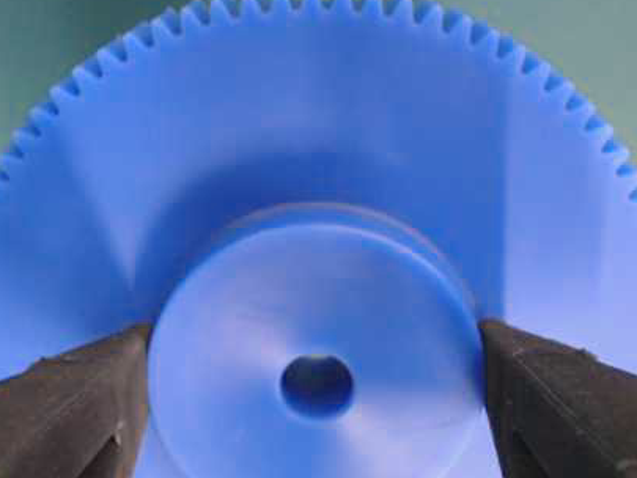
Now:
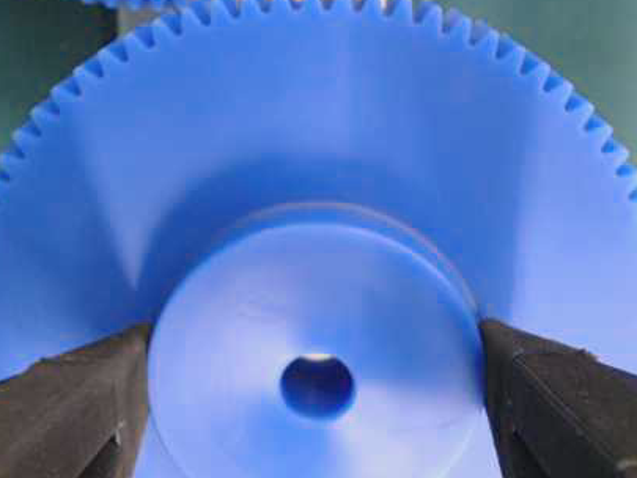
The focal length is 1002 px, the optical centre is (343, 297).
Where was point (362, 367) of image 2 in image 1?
moved
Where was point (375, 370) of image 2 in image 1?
moved
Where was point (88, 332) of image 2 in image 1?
moved
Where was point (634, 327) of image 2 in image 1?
moved
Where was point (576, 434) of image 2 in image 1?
on the gripper
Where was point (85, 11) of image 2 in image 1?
out of view
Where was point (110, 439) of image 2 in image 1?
on the gripper
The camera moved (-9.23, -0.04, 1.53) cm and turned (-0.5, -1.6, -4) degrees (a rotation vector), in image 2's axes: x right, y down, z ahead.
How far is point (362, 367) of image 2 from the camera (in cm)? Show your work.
Match in image 1: it moved, so can't triangulate
Estimated depth ≈ 15.6 cm
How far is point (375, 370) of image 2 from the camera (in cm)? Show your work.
Match in image 1: it moved, so can't triangulate
Estimated depth ≈ 15.6 cm
